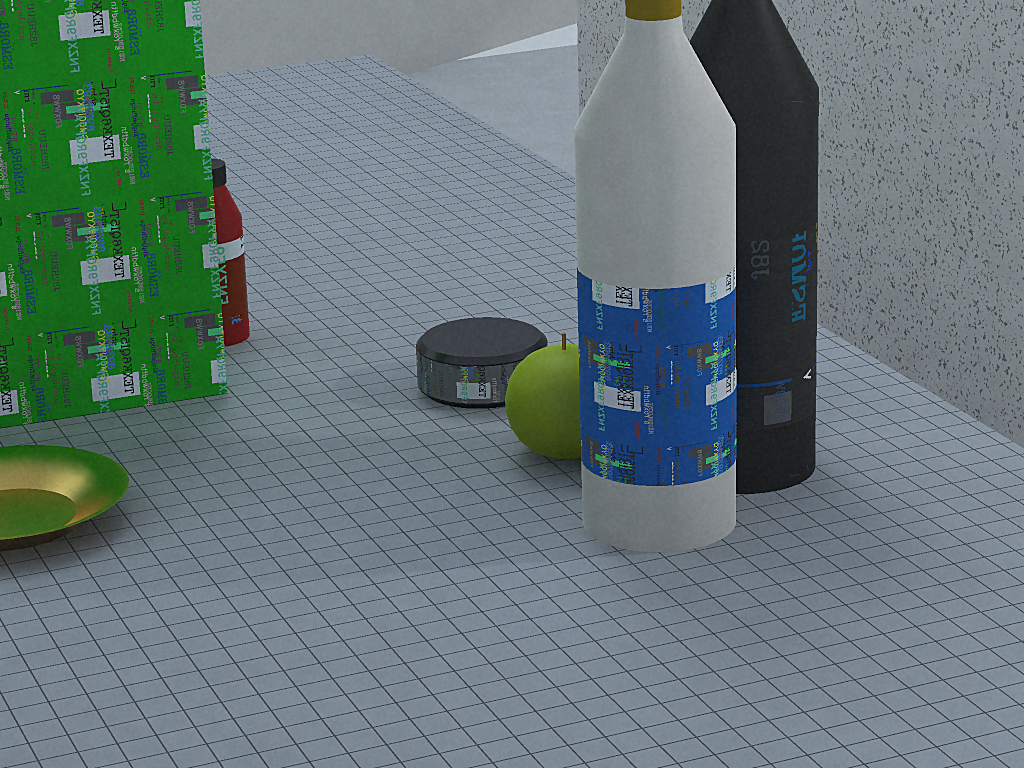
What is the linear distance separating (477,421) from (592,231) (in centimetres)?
27.3

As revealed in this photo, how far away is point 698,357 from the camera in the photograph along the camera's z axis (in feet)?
4.890

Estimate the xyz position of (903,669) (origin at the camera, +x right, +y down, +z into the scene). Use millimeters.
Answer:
(198, 144, 1381)

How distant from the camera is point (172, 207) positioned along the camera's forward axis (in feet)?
5.666

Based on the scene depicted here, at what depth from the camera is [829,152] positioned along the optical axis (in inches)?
90.15

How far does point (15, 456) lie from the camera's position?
164.6 centimetres

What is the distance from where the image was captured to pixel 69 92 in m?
1.680

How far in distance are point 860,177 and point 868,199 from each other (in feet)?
0.067

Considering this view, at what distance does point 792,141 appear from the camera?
5.030ft

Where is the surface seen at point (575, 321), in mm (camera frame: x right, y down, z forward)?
(44, -43, 1895)

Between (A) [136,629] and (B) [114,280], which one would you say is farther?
(B) [114,280]

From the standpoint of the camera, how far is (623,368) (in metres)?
1.492

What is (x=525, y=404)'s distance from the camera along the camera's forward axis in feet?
5.344

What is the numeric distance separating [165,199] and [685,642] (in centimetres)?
50.1

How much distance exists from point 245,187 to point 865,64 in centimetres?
51.3

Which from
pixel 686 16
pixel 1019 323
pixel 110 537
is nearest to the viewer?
pixel 110 537

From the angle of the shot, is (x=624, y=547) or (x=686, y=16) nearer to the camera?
(x=624, y=547)
